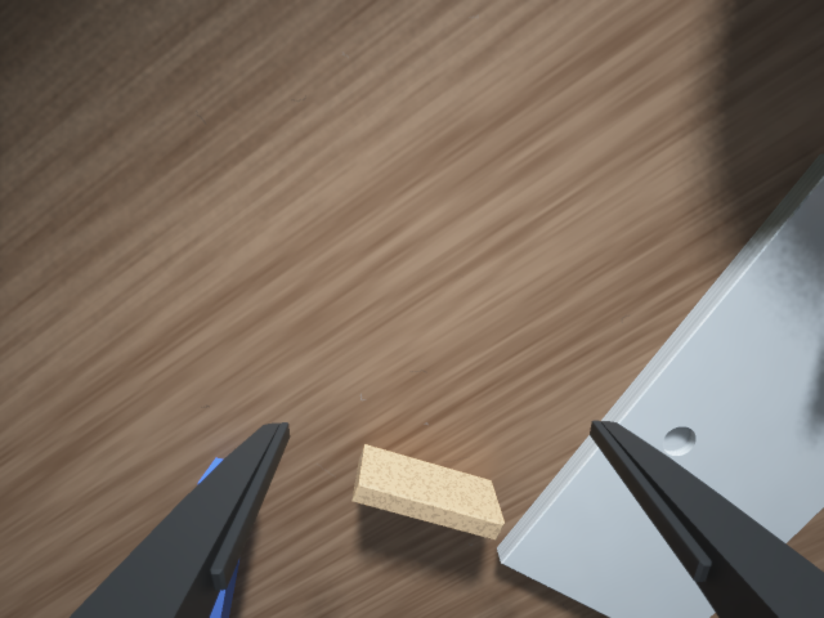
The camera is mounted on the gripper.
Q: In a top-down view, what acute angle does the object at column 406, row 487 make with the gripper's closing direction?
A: 19°
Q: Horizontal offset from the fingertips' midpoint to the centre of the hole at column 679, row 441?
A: 0.117 m
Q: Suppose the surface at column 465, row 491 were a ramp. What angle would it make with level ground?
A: 90°
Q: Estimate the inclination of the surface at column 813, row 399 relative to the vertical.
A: 90°
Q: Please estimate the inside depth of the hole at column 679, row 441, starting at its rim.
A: 0.004 m
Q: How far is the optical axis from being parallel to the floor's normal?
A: 15°
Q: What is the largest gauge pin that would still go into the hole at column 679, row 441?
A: 0.014 m
